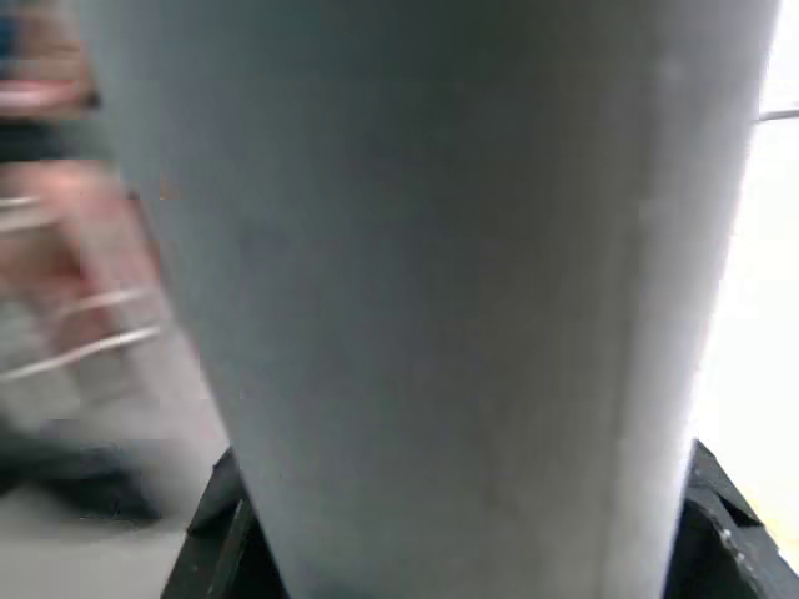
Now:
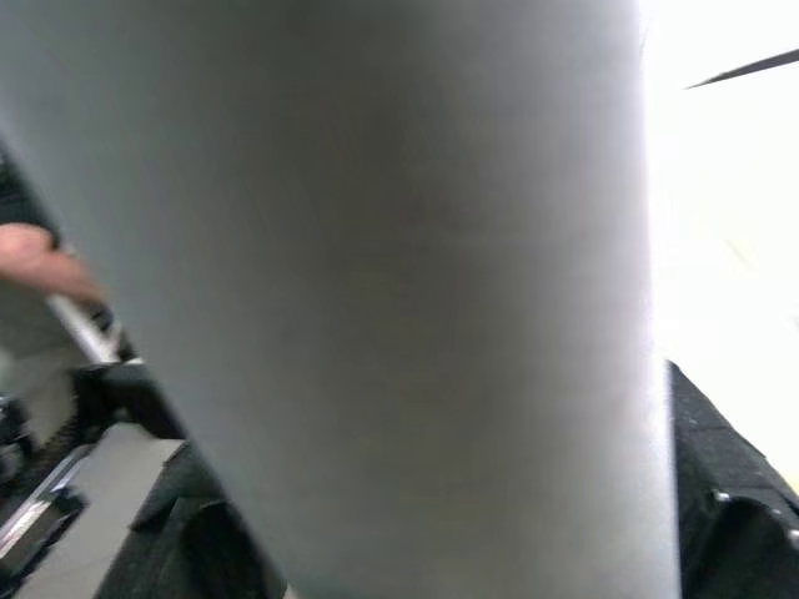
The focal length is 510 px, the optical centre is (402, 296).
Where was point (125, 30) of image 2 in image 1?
out of view
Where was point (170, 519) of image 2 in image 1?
on the gripper
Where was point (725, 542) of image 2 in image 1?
on the gripper
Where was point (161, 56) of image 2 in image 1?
out of view
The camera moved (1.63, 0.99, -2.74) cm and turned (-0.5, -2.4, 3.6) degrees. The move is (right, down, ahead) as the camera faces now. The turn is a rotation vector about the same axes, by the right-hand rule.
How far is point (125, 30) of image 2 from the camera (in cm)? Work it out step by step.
In image 1: out of view, so can't triangulate
Estimated depth ≈ 3.1 cm
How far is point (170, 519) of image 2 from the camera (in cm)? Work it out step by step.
In image 1: it moves with the camera, so can't triangulate
Estimated depth ≈ 5.7 cm
